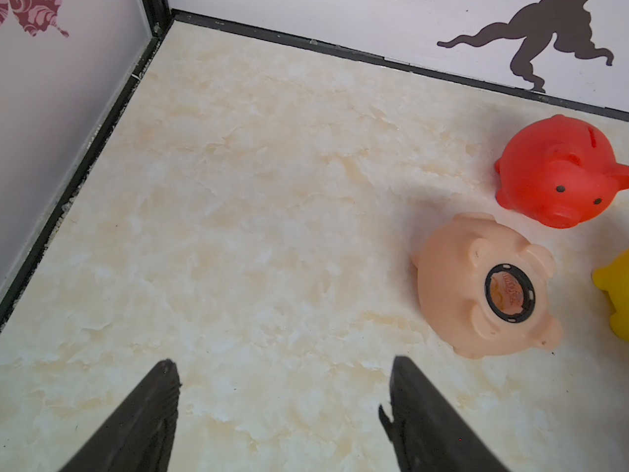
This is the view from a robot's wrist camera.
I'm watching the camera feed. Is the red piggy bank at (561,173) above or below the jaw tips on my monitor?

above

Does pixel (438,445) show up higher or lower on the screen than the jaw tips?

lower

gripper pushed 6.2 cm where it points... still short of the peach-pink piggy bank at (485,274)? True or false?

true

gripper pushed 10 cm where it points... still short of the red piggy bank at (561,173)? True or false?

true

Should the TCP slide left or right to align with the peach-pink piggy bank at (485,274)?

right

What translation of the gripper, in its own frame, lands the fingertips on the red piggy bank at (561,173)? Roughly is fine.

right by 0.29 m; down by 0.05 m; forward by 0.25 m

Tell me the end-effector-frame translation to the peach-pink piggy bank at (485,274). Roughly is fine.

right by 0.17 m; down by 0.09 m; forward by 0.15 m

